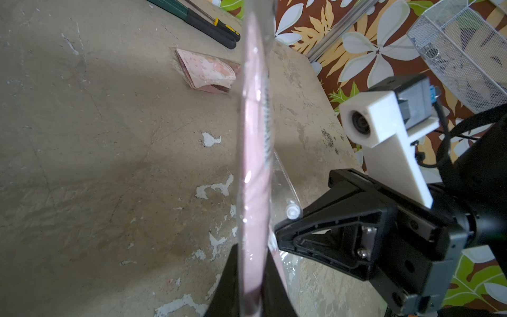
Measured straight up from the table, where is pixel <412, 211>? 17.0 cm
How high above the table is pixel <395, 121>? 18.8 cm
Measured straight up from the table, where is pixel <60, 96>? 0.0 cm
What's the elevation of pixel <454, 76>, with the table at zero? 27.7 cm
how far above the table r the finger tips 11.7 cm
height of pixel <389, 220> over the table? 15.7 cm
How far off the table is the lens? 20.3 cm
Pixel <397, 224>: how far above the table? 15.7 cm
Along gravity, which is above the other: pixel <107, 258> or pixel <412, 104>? pixel <412, 104>
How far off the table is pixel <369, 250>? 13.6 cm
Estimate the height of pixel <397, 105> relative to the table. 19.3 cm
